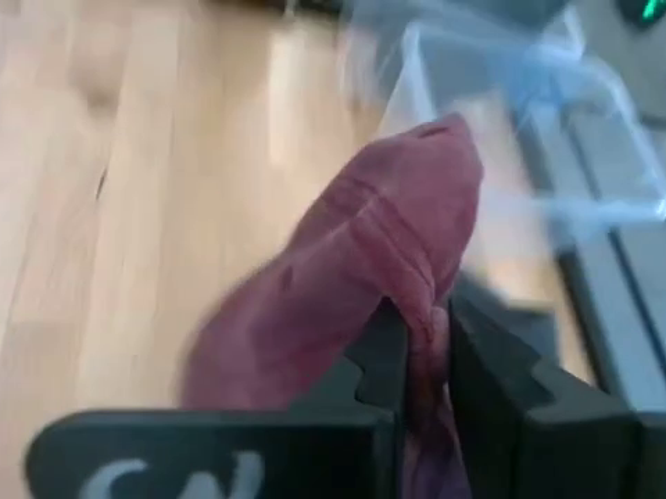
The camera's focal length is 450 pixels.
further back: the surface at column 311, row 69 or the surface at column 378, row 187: the surface at column 311, row 69
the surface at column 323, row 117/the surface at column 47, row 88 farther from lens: the surface at column 323, row 117
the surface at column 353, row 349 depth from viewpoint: 8cm
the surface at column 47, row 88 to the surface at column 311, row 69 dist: 26cm
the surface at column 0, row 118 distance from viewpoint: 40cm
